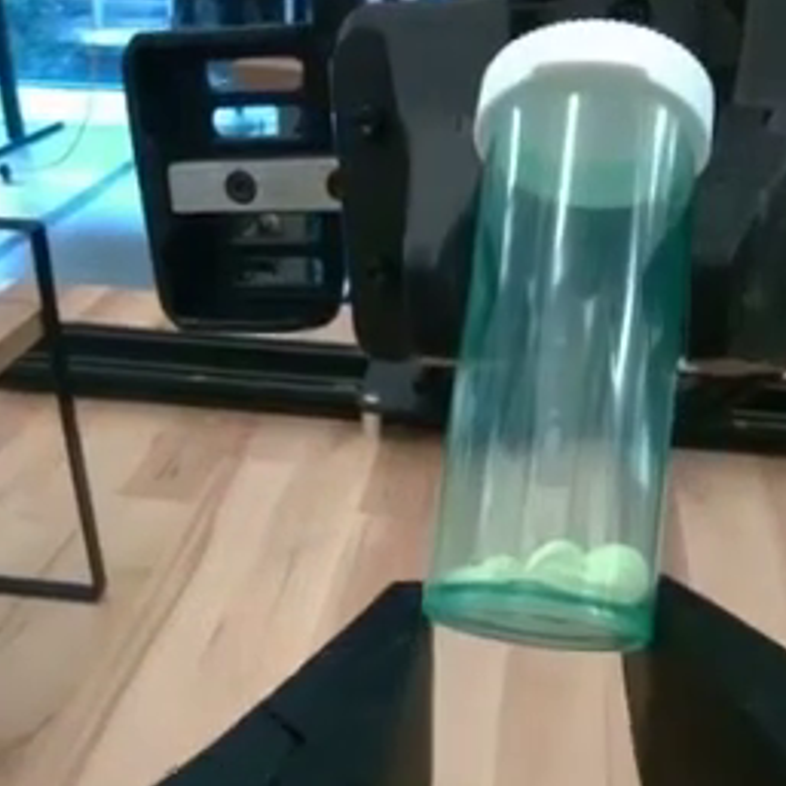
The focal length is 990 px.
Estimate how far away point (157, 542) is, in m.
0.51
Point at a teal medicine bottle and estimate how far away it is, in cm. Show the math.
Location: (594, 102)
Opposite edges: (531, 641), (606, 21)
Apparent size = √((606 − 531)² + (641 − 21)²) = 625 px
Physical size ≈ 6.4 cm
Distance from the camera = focal length × physical size ÷ apparent size = 990 × 6.4 ÷ 625 = 10.1 cm
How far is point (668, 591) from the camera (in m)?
0.10
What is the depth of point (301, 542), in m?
0.51
